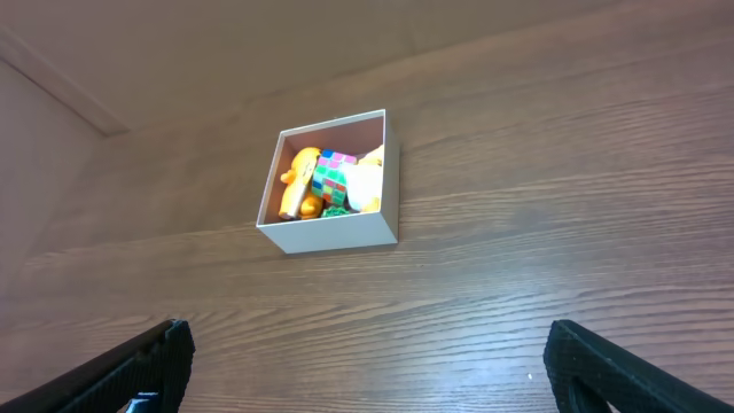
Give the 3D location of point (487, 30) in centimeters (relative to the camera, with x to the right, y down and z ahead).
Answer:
(24.6, -34.5, 73.1)

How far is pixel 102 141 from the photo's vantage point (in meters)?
1.064

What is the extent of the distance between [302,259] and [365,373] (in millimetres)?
205

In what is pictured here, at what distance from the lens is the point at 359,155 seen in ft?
2.220

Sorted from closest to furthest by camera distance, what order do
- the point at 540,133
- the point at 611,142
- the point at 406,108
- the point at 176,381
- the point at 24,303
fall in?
the point at 176,381, the point at 611,142, the point at 540,133, the point at 406,108, the point at 24,303

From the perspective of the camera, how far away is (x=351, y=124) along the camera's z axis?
24.31 inches

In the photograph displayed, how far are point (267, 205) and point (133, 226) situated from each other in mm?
411

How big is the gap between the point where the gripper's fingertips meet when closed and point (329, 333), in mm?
442

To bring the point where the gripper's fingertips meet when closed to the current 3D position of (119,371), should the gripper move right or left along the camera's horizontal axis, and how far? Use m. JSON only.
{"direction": "left", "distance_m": 0.045}

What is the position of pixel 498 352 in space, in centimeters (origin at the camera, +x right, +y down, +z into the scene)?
(15.5, 17.1, 42.8)

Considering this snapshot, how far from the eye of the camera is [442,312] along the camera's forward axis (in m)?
0.475

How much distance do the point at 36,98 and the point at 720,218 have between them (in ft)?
4.478

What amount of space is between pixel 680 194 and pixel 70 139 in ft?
4.295

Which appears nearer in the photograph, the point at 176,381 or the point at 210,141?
the point at 176,381

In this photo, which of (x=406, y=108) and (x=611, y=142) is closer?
(x=611, y=142)

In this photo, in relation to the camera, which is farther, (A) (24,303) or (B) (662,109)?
(A) (24,303)

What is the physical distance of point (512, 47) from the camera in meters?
0.698

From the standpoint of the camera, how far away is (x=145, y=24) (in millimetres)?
770

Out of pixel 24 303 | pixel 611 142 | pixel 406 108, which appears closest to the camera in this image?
pixel 611 142

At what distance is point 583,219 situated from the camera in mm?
478

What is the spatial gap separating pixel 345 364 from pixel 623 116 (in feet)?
1.734

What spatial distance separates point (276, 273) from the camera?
0.597 meters

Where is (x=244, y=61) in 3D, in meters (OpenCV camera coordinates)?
(-0.265, -0.320, 0.826)

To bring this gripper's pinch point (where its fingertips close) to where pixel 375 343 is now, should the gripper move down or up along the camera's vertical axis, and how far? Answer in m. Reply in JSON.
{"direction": "down", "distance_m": 0.145}

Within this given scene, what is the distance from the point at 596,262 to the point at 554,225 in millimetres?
67

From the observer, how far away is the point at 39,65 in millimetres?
877

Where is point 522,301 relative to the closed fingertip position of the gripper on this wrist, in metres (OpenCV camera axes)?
(0.193, 0.082, 0.355)
